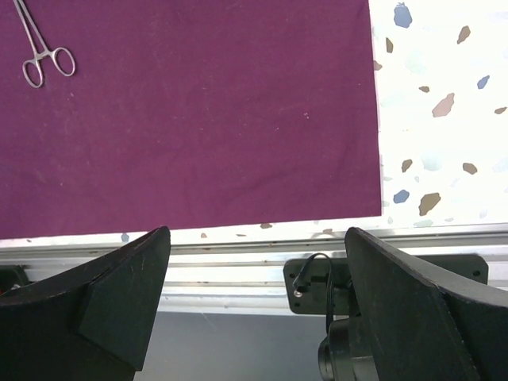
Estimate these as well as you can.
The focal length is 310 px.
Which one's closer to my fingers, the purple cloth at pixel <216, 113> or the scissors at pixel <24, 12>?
purple cloth
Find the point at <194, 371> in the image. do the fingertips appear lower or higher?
higher
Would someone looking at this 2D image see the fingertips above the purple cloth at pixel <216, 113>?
no
